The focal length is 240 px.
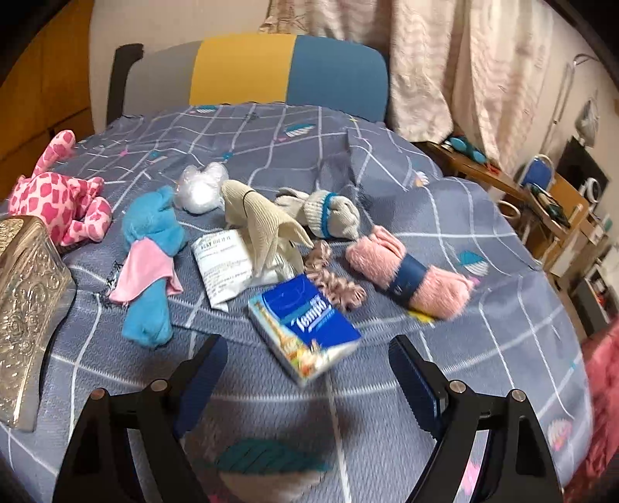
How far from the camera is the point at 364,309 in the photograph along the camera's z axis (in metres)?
0.199

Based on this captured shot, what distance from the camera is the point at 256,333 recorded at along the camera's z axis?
7.01 inches

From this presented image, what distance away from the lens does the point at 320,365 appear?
144 mm

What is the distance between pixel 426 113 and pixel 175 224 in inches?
38.30

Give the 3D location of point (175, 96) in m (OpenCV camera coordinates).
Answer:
(-0.516, -0.680, 0.636)

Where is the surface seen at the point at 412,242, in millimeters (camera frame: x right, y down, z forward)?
(126, -34, 265)

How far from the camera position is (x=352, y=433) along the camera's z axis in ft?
0.439

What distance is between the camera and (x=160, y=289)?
152 mm

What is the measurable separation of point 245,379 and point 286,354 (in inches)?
1.51

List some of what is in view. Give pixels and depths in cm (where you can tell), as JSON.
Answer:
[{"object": "white packet", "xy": [220, 266], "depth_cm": 18.8}, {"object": "colour-block chair", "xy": [270, 73], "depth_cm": 62.6}, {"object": "blue-grey checked tablecloth", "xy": [483, 348], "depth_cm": 19.3}, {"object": "blue Tempo tissue pack", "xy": [305, 321], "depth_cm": 16.3}, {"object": "pink spotted plush", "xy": [62, 201]}, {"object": "blue band", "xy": [409, 279]}]

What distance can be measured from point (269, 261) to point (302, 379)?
0.293ft

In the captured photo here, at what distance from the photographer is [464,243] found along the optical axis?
31.0 cm

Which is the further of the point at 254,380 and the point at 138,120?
the point at 138,120

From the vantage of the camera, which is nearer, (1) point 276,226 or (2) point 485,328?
(1) point 276,226

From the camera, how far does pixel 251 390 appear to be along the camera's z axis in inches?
5.81

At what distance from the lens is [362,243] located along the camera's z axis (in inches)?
8.60

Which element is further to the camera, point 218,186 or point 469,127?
point 469,127

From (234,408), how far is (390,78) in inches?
40.26
